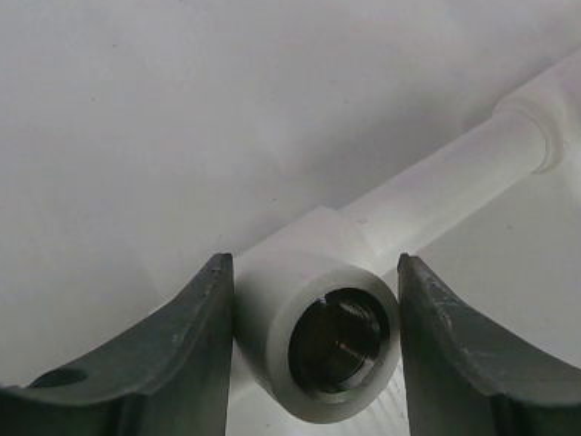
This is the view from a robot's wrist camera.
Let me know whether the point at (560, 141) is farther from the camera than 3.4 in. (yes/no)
Yes.

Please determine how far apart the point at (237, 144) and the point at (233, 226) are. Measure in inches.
About 1.1 in.

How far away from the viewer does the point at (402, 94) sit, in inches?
About 8.8 in.

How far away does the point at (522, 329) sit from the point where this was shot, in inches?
About 8.2 in.

